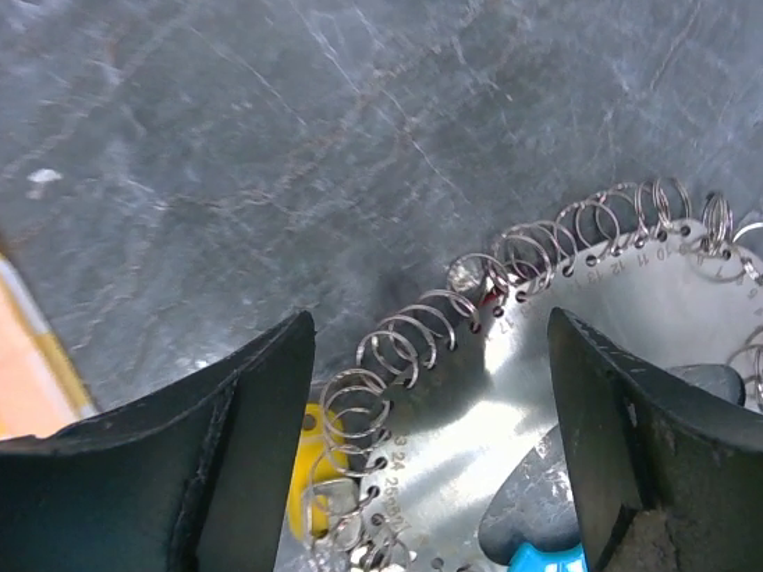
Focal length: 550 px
- Assume the gripper stays where it is. Does the small blue key at <535, 569> need to move right to align with it? Reply YES or NO.
= NO
- in the photo, does the metal crescent plate at <677, 305> have to go down or up to get to the small blue key at <535, 569>?
= down
- quick one: does the small blue key at <535, 569> move right or left to get to the metal crescent plate at <677, 305>?
= right
